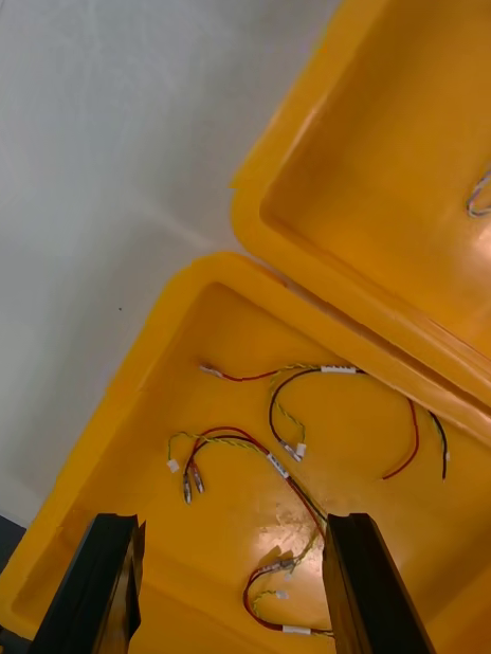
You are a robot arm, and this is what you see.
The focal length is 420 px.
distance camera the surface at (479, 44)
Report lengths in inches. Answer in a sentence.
The scene depth at the surface at (479, 44) is 9.0 inches.
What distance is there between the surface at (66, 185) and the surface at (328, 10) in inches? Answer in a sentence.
The surface at (66, 185) and the surface at (328, 10) are 7.2 inches apart.
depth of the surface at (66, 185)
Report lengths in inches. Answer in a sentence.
The depth of the surface at (66, 185) is 10.1 inches.
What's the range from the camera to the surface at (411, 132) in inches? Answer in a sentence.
The surface at (411, 132) sits 9.6 inches from the camera.
